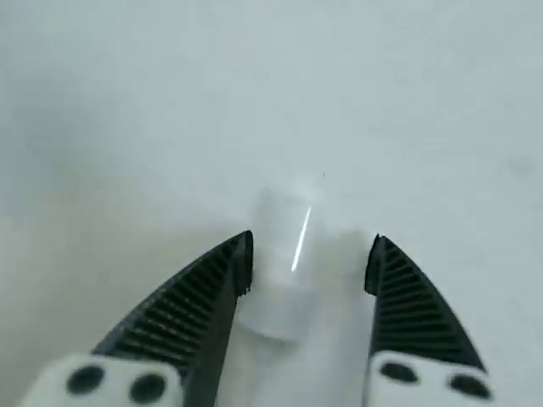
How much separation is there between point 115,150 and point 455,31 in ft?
0.431

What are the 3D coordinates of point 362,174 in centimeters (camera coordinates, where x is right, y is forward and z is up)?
(3.2, 13.5, 1.0)

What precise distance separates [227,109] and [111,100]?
1.79 inches

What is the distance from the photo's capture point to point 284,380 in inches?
5.18

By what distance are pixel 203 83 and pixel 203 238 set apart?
0.058 metres

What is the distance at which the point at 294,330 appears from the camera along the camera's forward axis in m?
0.133

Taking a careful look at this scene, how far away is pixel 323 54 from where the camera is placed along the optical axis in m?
0.141

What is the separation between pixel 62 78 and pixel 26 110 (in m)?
0.019

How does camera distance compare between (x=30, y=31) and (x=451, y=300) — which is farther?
(x=30, y=31)

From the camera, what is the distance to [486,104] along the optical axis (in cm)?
13.4

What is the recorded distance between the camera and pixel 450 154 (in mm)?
133

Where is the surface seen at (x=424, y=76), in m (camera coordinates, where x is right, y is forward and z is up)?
(0.054, 0.136, 0.045)

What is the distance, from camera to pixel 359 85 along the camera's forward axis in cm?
13.8

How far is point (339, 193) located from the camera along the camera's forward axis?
0.136 meters

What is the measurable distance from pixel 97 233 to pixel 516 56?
0.163m

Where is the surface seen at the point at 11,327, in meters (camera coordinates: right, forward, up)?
(-0.097, 0.146, -0.046)

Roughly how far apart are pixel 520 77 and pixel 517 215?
0.048 m

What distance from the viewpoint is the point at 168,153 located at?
0.145 metres

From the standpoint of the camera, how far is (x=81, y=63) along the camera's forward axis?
15.3 cm
